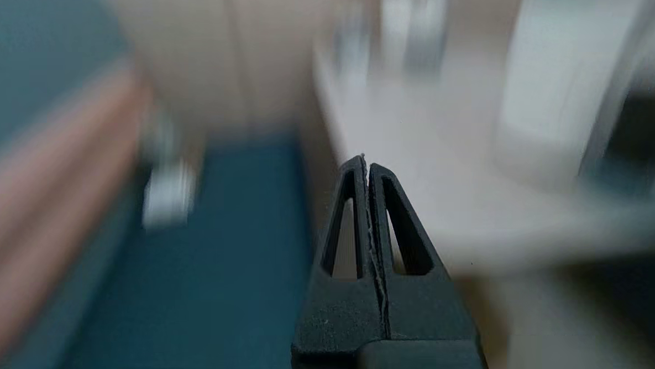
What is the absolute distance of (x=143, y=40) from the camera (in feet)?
4.40

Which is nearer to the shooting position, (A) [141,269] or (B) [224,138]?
(A) [141,269]

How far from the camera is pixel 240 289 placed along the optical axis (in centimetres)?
86.0

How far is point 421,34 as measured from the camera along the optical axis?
1.19 m

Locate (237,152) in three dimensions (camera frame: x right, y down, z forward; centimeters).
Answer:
(-37.3, -13.4, 150.5)

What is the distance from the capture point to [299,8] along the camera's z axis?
54.00 inches

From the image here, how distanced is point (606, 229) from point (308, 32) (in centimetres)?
124.3

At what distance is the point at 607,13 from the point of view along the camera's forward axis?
45.7cm

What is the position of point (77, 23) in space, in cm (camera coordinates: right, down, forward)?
(-71.6, -46.0, 102.6)

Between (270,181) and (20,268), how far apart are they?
72.7 centimetres

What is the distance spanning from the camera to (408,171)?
0.65 meters

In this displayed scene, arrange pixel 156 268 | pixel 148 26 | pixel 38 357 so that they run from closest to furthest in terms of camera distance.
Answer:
pixel 38 357
pixel 156 268
pixel 148 26

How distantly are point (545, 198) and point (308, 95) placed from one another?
46.39 inches

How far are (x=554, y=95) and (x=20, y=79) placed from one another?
105.4cm

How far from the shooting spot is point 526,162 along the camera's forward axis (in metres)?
0.59

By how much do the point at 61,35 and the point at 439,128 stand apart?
1005mm

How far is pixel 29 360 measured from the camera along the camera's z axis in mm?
678

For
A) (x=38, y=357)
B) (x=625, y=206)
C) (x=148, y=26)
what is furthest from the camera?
(x=148, y=26)

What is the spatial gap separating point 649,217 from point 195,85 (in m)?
1.45

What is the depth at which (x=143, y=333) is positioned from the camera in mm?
775

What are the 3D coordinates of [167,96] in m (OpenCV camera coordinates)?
(-0.651, -0.359, 1.466)

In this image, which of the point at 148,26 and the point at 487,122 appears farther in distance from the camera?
the point at 148,26

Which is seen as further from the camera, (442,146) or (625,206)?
(442,146)
